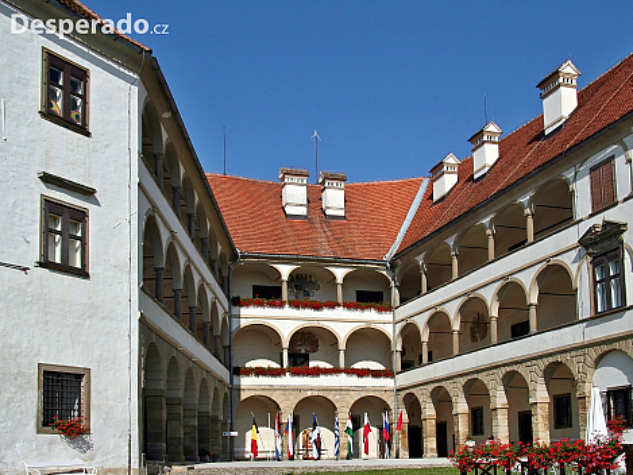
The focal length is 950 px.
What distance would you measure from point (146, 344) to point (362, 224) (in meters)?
24.6

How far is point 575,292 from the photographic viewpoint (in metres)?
28.5

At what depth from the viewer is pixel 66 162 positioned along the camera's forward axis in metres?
20.3

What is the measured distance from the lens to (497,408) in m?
33.1

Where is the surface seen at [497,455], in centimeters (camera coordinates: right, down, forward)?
(314, 379, 1643)

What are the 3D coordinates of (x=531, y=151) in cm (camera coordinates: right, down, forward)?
(770, -307, 3392)

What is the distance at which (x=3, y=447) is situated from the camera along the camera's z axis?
17.7m

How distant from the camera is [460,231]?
119 feet

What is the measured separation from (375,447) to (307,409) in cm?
357

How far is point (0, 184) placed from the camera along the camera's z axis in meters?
18.7

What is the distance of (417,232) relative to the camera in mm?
41975

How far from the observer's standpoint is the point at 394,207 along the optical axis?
4666 cm

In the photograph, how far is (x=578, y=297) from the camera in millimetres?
28267

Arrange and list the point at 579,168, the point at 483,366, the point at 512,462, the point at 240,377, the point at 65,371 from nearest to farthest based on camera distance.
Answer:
the point at 512,462, the point at 65,371, the point at 579,168, the point at 483,366, the point at 240,377

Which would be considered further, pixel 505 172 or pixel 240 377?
pixel 240 377

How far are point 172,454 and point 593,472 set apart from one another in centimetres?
1594

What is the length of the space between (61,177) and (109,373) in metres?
4.24

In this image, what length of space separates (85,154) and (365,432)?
21158 millimetres

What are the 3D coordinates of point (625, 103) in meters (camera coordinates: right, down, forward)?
(8.85, -3.85, 27.02)

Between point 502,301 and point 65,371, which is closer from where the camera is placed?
point 65,371

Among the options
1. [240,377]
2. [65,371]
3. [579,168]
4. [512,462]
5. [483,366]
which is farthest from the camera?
[240,377]

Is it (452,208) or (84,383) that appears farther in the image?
(452,208)

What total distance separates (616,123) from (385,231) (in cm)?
1992
